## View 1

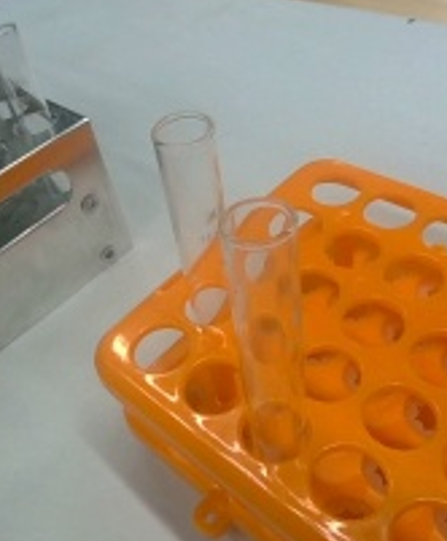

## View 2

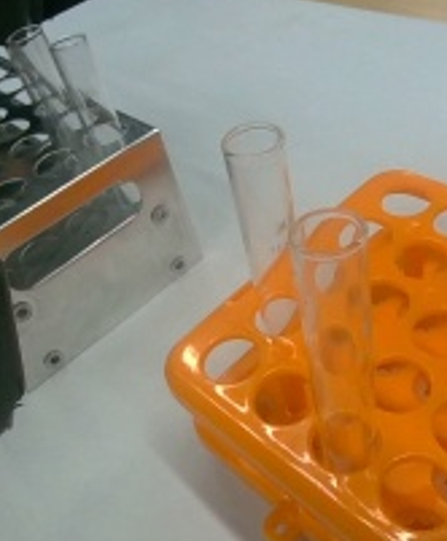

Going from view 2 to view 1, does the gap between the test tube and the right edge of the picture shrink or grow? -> Grow.
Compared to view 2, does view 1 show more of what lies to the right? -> Yes.
